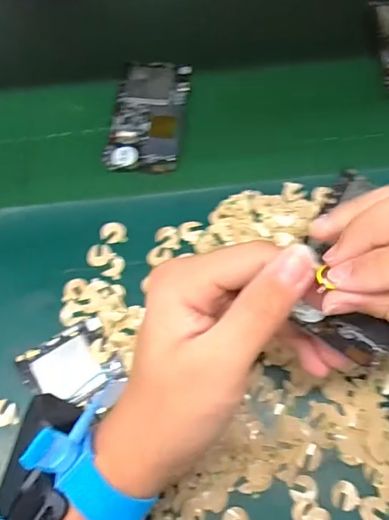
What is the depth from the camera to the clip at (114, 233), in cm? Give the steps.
Edges: (98, 232), (127, 232)
True size across the view: about 2.3 cm
Size in pixels = 127 - 98 = 29 px
Focal length: about 480 px
Depth = focal length * true size / size in pixels = 480 * 2.3 / 29 = 38.1 cm
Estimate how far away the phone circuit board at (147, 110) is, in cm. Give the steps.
Edges: (160, 62), (137, 169)
True size across the view: about 10.1 cm
Size in pixels = sqrt((160 - 137)^2 + (169 - 62)^2) = 109 px
Depth = focal length * true size / size in pixels = 480 * 10.1 / 109 = 44.5 cm
